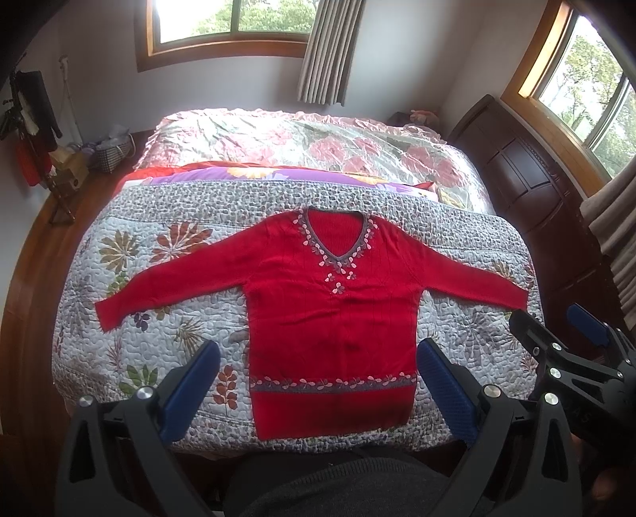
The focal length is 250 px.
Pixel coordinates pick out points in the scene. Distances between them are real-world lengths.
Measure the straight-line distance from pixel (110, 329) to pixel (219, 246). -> Somewhere around 378 millimetres.
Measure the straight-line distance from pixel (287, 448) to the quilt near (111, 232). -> Somewhere around 760 millimetres.
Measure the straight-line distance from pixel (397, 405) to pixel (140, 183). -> Somewhere around 1058 millimetres.
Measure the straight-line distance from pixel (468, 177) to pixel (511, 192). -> Somewhere around 408 millimetres.
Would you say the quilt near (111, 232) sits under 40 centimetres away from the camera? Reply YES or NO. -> NO.
